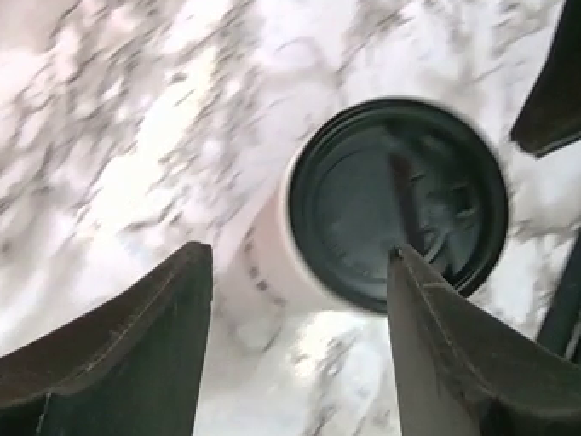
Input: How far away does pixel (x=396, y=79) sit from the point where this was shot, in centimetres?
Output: 44cm.
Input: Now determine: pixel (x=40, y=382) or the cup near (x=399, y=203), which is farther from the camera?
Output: The cup near (x=399, y=203).
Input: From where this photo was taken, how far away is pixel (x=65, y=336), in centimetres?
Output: 10cm.
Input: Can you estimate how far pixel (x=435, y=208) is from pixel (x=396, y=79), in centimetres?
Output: 18cm.
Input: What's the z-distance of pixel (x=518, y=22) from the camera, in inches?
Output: 19in.
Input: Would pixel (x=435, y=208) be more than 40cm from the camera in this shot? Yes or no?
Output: No.
